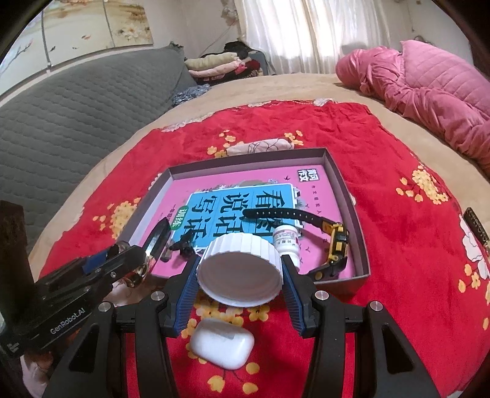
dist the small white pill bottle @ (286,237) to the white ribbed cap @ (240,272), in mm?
91
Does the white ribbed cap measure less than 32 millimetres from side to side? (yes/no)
no
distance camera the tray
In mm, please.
211
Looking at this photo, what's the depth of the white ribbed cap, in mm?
98
